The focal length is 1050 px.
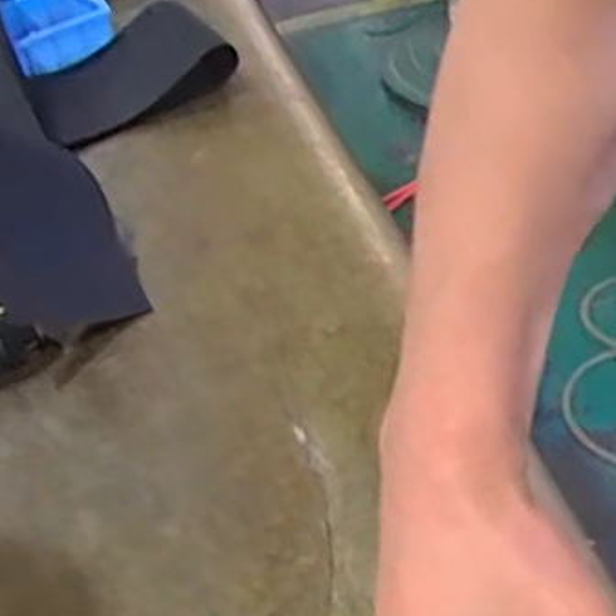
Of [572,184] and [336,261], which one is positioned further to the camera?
[336,261]

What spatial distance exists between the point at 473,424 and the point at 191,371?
1.180 feet

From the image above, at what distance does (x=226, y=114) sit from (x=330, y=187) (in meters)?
0.140

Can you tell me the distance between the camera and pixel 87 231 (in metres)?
0.901

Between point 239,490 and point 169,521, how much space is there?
1.66 inches

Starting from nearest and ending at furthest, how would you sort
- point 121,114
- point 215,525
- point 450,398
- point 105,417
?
point 450,398 → point 215,525 → point 105,417 → point 121,114

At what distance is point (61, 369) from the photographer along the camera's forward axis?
26.56 inches

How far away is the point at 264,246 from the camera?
742 mm

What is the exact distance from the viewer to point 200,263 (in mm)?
741

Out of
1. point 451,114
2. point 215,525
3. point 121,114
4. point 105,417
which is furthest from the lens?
point 121,114

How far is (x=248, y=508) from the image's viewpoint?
575mm

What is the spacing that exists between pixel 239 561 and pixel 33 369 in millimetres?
208

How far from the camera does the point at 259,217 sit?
0.770m

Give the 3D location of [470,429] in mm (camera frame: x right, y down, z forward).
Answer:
(52, 39, 333)

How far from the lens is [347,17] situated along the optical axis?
8.325ft

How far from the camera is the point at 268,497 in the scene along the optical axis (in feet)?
1.902

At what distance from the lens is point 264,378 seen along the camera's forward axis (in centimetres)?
64.5

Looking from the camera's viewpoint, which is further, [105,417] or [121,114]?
[121,114]

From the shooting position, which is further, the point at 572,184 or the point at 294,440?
the point at 294,440

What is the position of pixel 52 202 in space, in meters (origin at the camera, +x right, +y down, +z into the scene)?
(-0.205, -0.083, 0.865)

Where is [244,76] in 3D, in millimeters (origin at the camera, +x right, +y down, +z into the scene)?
(-53, -195, 914)

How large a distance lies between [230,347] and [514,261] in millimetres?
348

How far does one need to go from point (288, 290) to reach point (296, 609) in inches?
9.43
